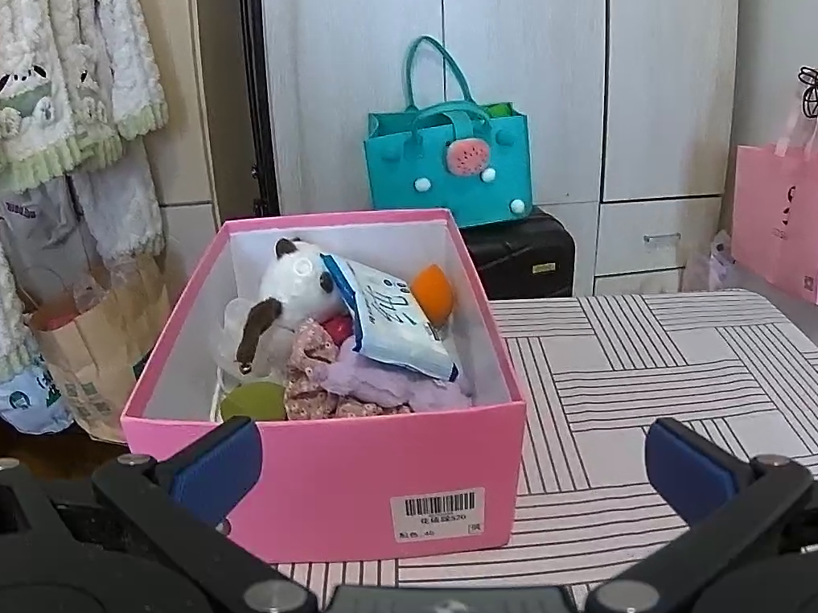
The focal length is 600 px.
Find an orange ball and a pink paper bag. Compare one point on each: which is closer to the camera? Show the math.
Orange ball: pixel (433, 290), depth ≈ 49.6 cm
Pink paper bag: pixel (790, 191), depth ≈ 101.3 cm
Depths: 49.6 < 101.3
Closer: orange ball
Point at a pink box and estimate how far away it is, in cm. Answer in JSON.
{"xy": [334, 489], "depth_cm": 28.4}
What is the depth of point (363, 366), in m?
0.399
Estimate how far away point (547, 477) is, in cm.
38.2
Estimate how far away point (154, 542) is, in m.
0.067
